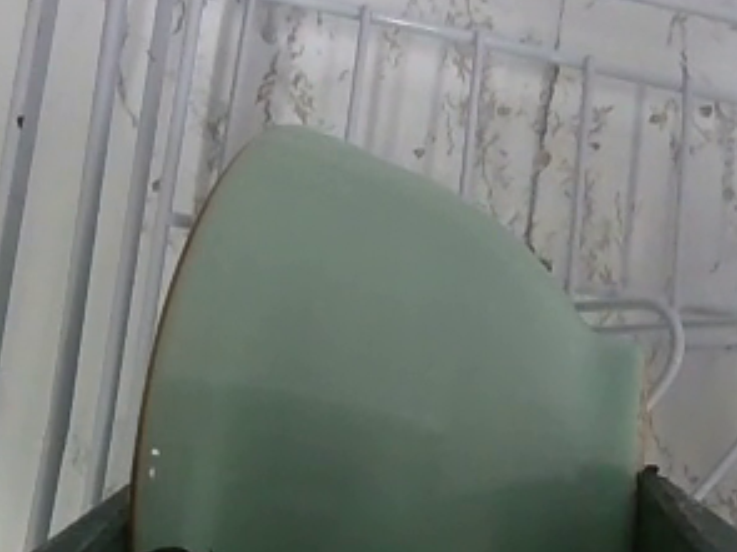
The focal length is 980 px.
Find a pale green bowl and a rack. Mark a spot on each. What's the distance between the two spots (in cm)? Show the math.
Pale green bowl: pixel (385, 453), depth ≈ 12.4 cm
Rack: pixel (635, 138), depth ≈ 28.5 cm
Difference in the image plane ≈ 10.4 cm
Depth difference = 28.5 − 12.4 = 16.1 cm
Straight-line distance = √(difference in the image plane² + depth difference²) = √(10.4² + 16.1²) = 19.2 cm
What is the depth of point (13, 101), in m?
0.250
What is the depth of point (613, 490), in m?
0.140
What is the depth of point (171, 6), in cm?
26.1
